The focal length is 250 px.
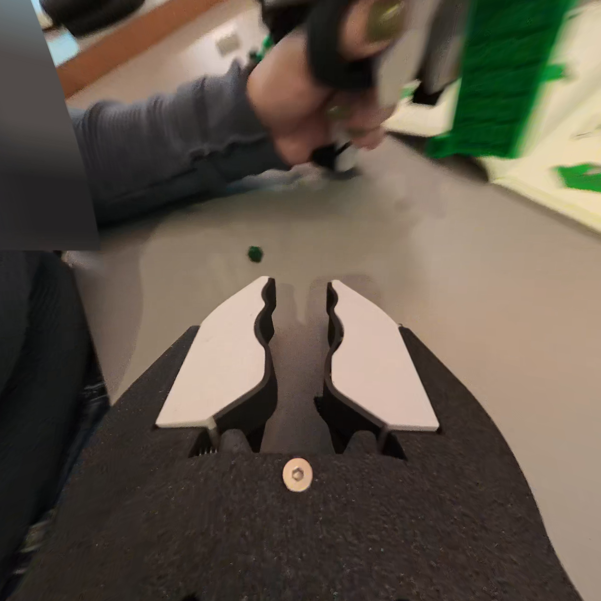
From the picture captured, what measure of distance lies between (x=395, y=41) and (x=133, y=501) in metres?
0.169

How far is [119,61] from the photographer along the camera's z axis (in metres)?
0.370

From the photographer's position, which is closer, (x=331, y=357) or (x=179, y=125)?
(x=331, y=357)

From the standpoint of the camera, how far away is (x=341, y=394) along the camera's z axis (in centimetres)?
6.9

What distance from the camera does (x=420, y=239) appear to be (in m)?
0.174

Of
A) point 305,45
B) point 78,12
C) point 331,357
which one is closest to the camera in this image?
point 331,357

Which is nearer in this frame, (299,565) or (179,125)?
(299,565)

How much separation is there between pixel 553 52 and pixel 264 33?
384 millimetres

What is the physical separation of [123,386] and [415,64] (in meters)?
0.246

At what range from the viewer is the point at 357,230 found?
186 mm

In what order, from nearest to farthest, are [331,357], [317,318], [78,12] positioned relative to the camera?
[331,357]
[317,318]
[78,12]

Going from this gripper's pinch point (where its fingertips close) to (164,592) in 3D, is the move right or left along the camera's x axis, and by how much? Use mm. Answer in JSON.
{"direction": "left", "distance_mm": 20}

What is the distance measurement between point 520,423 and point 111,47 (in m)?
0.608

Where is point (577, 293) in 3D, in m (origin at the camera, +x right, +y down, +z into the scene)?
(0.155, -0.004, 0.142)

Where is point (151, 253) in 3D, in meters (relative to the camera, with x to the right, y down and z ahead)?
(-0.130, -0.041, 0.220)

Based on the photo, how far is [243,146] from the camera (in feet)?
0.583

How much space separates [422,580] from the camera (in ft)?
0.124

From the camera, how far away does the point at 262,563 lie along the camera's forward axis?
39 mm

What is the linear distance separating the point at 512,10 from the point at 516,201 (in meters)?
0.120

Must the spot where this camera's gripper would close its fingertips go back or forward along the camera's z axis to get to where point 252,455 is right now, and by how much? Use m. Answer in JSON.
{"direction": "back", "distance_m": 0.091}

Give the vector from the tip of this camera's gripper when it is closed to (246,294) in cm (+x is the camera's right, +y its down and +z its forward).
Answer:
(-2.4, 0.7, -3.2)

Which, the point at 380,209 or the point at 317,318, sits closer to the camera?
the point at 317,318

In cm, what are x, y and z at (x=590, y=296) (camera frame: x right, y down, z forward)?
(16.1, -0.2, 14.0)

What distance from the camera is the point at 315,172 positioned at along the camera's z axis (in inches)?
8.53

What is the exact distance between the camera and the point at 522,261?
154mm

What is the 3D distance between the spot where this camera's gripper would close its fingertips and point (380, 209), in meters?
0.096

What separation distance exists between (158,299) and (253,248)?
0.088 meters
